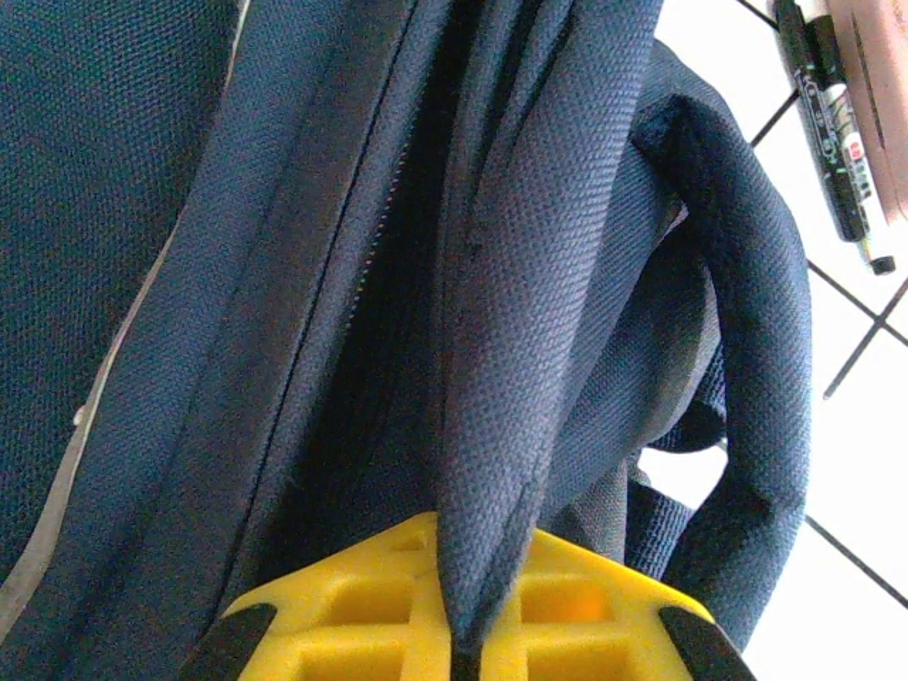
Looking at the gripper, is the black pen near (820,31) off to its left or its right?
=> Right
Are the gripper fingertips closer than 0.027m to the coarse-woven navy backpack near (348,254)? Return a boolean.
=> False
Distance from the jaw tips to the black pen near (820,31) along the approach axis?
=> About 0.261m
